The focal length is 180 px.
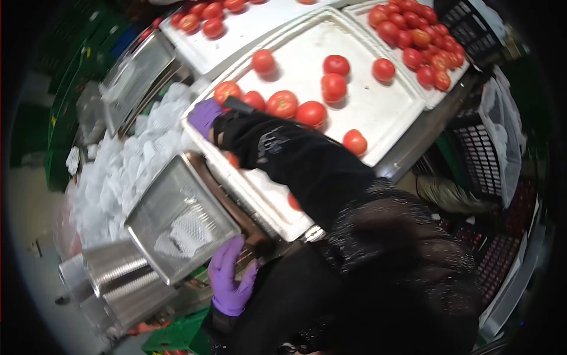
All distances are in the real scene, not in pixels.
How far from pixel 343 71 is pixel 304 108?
145 mm

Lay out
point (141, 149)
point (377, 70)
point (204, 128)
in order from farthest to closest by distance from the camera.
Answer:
point (141, 149) → point (377, 70) → point (204, 128)

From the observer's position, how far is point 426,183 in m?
1.048

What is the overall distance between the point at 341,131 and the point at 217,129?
29.3 cm

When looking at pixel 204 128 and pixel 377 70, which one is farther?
pixel 377 70

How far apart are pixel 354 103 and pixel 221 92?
1.130 feet

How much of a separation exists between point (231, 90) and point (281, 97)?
12.2cm

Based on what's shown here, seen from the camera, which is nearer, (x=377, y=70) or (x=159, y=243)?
(x=159, y=243)

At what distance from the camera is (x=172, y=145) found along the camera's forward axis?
43.5 cm

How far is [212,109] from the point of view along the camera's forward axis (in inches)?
13.16

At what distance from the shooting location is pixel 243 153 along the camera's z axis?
0.288m

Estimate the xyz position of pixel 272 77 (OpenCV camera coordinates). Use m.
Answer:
(-0.028, -0.258, 0.412)

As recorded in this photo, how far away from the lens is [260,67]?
1.278 feet

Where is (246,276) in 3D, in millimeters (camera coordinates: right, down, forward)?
(-59, 157, 259)

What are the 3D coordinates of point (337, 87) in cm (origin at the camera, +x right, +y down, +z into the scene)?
(12.5, -21.0, 36.9)

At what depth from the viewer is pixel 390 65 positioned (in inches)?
14.43

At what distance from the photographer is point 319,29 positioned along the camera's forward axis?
407 millimetres

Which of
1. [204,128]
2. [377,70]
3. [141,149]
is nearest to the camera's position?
[204,128]

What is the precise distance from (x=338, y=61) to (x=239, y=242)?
0.452 metres

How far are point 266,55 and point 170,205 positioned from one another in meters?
0.448

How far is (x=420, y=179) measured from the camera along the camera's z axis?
1126 mm

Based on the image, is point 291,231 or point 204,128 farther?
point 291,231

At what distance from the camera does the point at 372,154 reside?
41.9cm
